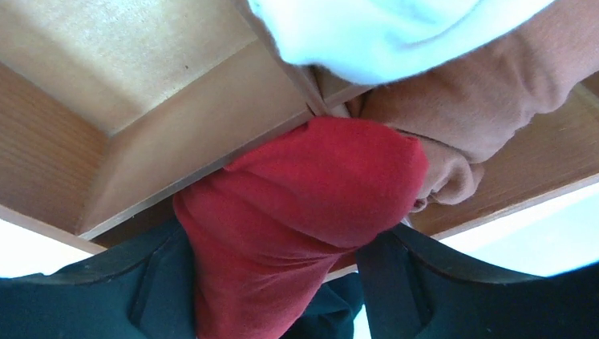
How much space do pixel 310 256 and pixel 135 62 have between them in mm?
85

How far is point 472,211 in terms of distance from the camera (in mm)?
134

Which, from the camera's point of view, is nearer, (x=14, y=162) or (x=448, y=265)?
(x=448, y=265)

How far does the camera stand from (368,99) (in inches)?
3.77

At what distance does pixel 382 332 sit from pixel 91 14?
12.8 cm

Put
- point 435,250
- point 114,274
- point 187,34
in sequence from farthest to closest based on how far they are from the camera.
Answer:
point 187,34 > point 435,250 > point 114,274

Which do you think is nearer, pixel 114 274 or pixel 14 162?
pixel 114 274

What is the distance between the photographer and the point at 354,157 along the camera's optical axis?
0.084 metres

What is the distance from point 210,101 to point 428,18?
2.74 inches

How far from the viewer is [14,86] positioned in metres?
0.110

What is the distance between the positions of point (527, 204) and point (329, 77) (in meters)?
0.096

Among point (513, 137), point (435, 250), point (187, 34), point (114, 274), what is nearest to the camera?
point (114, 274)

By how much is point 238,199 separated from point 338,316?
0.148 meters

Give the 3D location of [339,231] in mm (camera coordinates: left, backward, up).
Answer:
(-10, -90, -16)

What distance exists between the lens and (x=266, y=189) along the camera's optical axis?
0.092m

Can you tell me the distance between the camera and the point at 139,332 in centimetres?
7.2

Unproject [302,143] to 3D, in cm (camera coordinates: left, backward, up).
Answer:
(-0.1, -8.7, 0.6)

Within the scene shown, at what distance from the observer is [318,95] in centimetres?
8.2

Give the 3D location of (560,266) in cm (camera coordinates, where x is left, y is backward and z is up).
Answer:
(-23.3, -31.6, -8.7)

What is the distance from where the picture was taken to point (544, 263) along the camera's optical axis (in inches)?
12.13

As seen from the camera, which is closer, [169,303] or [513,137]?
[169,303]

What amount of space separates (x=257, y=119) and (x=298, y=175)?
19mm

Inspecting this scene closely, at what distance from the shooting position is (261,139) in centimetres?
8.9
